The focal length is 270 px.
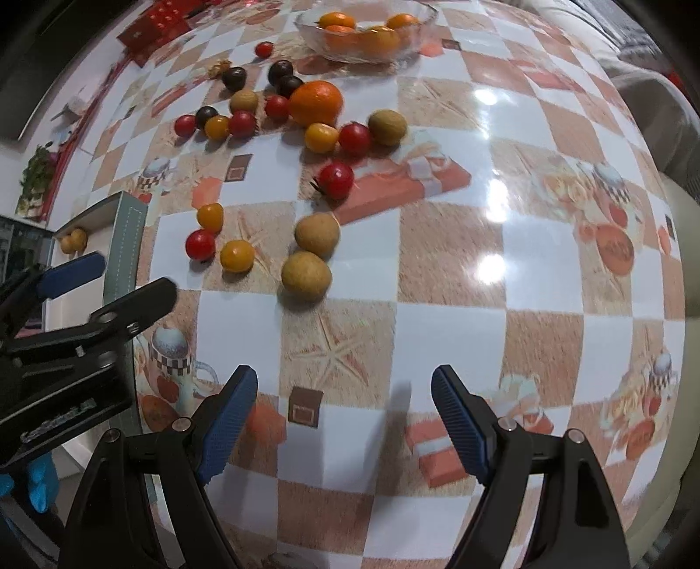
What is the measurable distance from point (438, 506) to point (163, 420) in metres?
0.220

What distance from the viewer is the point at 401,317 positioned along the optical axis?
0.490ft

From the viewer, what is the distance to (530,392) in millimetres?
131

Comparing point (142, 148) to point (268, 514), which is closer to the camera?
point (268, 514)

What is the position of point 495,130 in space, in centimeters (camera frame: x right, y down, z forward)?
(11.4, -12.7, 15.0)

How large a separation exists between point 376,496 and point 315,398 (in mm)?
80

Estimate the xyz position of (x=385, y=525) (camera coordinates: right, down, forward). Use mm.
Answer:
(29, 156, 136)

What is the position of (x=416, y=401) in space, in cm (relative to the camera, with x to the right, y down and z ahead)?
(4.2, 5.9, 14.3)

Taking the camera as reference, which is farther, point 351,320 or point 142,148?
point 142,148

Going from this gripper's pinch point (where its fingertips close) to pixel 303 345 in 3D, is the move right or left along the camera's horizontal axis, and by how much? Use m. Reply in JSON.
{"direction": "left", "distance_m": 0.025}

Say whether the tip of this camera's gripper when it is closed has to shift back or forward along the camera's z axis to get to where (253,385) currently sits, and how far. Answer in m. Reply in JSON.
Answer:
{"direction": "back", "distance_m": 0.019}

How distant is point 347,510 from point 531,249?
0.691 ft

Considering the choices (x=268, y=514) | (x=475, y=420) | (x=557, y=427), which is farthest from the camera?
(x=268, y=514)

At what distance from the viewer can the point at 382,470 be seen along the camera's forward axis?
0.142m

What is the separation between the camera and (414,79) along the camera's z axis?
165 mm

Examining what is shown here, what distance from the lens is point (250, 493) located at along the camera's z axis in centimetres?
15.4

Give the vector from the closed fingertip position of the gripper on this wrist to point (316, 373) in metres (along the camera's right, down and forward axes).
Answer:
(-0.017, 0.007, 0.025)

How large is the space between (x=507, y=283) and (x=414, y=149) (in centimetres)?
10.6

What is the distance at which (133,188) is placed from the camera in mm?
205

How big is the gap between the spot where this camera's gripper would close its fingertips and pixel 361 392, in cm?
2.8

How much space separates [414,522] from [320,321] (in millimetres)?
155

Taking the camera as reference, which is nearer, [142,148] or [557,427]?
[557,427]

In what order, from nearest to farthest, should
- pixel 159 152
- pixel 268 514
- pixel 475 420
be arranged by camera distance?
pixel 475 420 < pixel 268 514 < pixel 159 152

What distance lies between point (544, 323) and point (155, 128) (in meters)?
0.417

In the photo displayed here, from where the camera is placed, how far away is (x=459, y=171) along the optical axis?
152 millimetres

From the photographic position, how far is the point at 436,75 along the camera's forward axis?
0.162 meters

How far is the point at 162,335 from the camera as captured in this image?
0.176m
